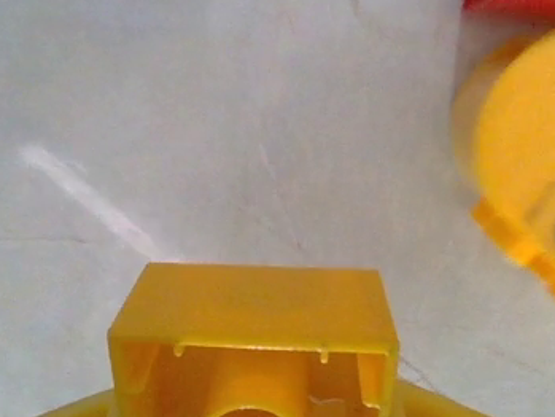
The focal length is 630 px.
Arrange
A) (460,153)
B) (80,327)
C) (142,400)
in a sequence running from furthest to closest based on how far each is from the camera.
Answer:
(80,327) → (460,153) → (142,400)

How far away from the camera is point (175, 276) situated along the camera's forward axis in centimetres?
8.3

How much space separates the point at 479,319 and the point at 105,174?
9.3cm

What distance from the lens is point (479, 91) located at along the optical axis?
11.4 cm

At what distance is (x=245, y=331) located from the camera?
0.07 meters

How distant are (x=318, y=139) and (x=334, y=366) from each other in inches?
2.70

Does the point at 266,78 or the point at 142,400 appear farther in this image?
the point at 266,78

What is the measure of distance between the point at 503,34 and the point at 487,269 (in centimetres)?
5.1

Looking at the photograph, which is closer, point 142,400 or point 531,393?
point 142,400

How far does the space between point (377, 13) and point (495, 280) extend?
64mm

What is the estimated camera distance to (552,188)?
106mm

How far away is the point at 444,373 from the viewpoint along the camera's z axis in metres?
0.15

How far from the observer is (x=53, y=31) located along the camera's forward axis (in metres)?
0.14

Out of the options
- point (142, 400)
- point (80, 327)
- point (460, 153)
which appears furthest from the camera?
point (80, 327)

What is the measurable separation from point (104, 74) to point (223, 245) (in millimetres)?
49

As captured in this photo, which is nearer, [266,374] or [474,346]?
[266,374]

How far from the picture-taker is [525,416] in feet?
0.48

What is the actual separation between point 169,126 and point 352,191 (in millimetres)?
44

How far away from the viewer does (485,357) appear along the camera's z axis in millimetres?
146

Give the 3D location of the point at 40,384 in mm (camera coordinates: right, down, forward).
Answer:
(-62, 46, 160)

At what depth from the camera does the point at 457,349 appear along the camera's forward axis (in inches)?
5.76

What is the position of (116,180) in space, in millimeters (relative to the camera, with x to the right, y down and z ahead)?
(-38, -7, 147)

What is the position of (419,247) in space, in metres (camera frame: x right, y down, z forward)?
(0.032, 0.009, 0.143)
